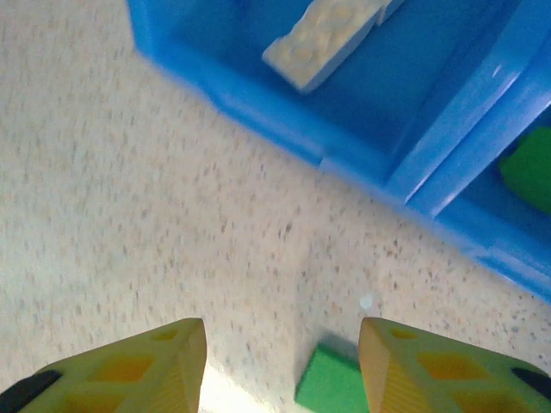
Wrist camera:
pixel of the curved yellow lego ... Curved yellow lego not visible.
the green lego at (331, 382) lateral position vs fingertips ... 2.8 cm right.
